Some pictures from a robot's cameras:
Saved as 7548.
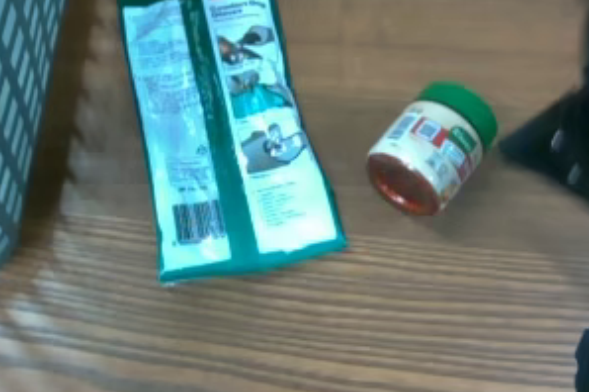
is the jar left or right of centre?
right
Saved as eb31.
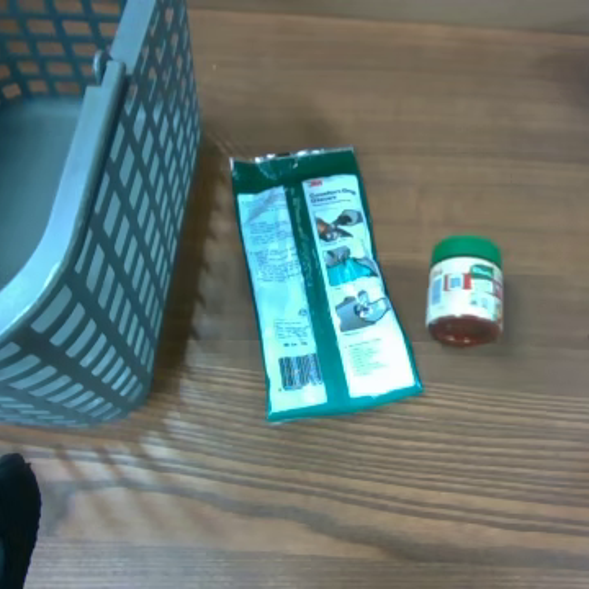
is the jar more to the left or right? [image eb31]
right
